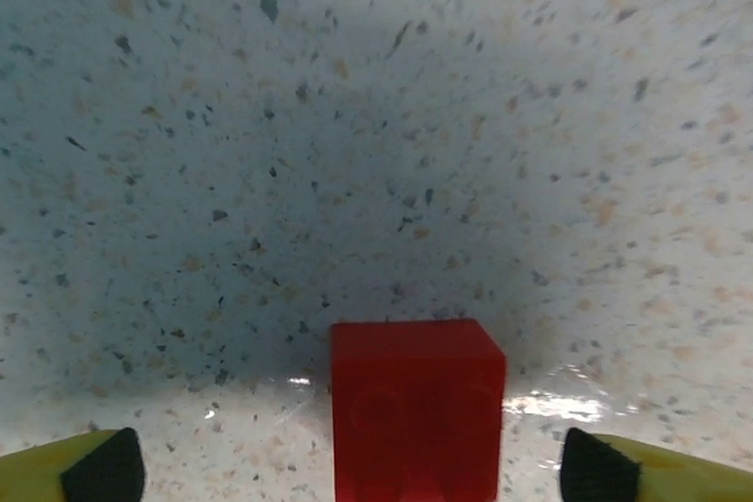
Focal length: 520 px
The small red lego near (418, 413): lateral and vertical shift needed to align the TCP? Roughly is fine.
Right: 1cm and up: 1cm.
